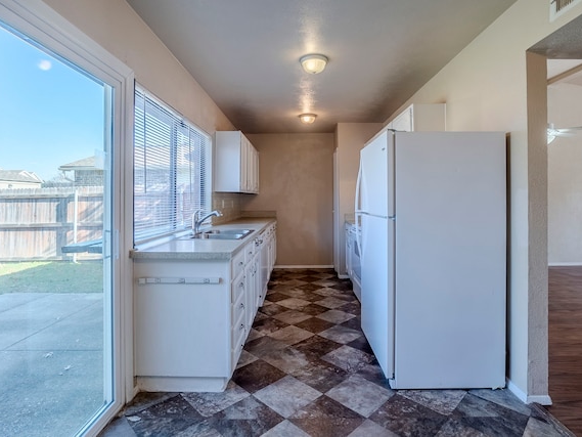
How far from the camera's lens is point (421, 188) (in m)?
2.05

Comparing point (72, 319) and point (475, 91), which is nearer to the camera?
point (72, 319)

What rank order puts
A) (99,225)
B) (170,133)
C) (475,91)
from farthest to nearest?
(170,133) > (475,91) > (99,225)

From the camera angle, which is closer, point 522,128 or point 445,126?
point 522,128

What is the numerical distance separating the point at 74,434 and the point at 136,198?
1390 millimetres

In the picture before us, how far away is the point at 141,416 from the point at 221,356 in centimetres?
52

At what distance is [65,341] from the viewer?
5.25 ft

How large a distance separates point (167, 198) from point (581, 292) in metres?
5.26

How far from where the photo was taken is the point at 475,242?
2056 mm

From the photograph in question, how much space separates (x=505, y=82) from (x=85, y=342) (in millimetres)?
2941

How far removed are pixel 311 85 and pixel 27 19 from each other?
100.0 inches

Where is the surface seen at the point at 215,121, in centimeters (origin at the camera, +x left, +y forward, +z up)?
(96, 411, 124)

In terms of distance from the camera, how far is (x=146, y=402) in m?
1.96

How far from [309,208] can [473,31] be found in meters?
3.86

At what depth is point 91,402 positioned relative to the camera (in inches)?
68.5

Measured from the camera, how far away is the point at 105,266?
1827mm

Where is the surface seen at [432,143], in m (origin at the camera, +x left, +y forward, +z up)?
(-0.91, 2.05, 0.48)

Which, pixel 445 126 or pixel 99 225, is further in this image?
pixel 445 126

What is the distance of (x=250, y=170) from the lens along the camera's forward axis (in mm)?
4751

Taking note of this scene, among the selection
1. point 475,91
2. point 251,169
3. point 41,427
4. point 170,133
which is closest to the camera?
point 41,427

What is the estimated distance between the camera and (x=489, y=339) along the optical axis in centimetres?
204

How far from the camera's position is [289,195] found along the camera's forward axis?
583 centimetres

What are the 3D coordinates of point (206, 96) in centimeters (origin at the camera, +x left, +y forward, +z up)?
(96, 366, 139)
